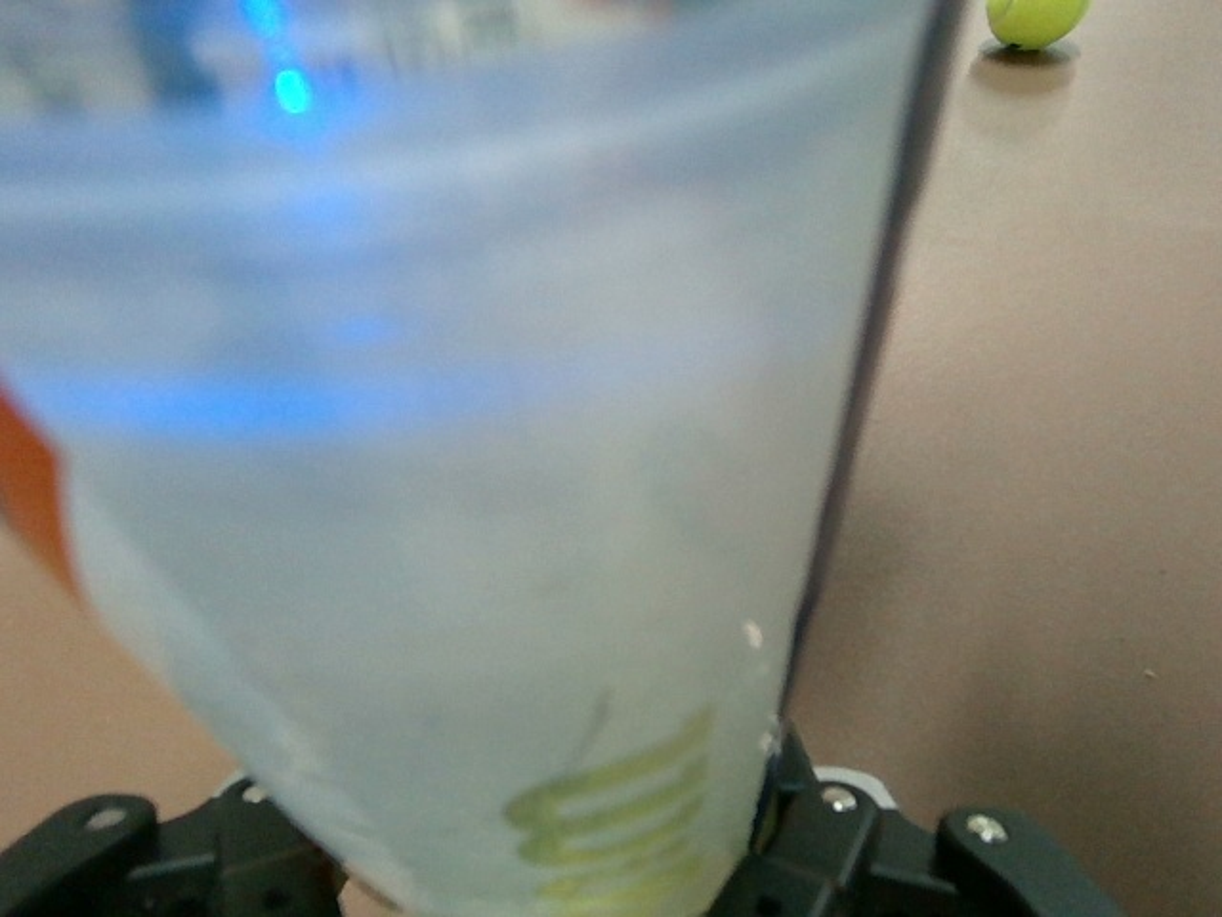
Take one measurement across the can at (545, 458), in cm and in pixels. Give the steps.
Real size: about 27.4 cm
Edge pixels: (60, 458), (839, 458)
Size in pixels = 839 - 60 = 779 px
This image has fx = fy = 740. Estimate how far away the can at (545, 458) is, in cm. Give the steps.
Distance = focal length * real size / size in pixels = 740 * 27.4 / 779 = 26.0 cm
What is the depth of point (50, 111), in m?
0.263
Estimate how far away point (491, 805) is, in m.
0.123
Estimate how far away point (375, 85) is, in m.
0.262
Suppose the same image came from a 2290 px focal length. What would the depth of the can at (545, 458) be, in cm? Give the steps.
Distance = focal length * real size / size in pixels = 2290 * 27.4 / 779 = 80.5 cm
